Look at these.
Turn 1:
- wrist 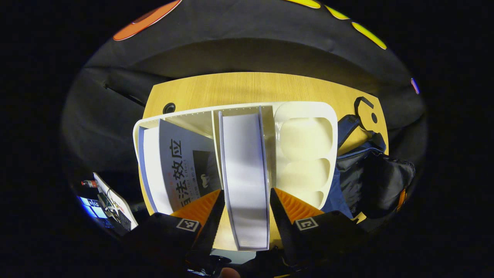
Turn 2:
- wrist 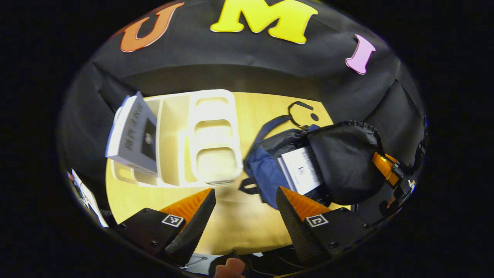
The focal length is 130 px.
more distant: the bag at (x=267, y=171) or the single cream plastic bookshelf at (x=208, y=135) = The bag.
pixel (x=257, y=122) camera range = 0.480 meters.
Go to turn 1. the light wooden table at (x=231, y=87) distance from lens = 0.349 meters.
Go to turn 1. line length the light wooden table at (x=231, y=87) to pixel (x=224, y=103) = 0.071 meters.
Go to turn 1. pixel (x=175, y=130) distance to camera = 0.120 meters.
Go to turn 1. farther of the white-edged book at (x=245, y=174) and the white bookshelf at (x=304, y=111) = The white bookshelf.
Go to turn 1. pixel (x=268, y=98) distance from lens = 0.341 meters.
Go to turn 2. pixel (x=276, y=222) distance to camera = 0.308 meters.
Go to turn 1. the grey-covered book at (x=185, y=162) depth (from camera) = 0.132 meters.
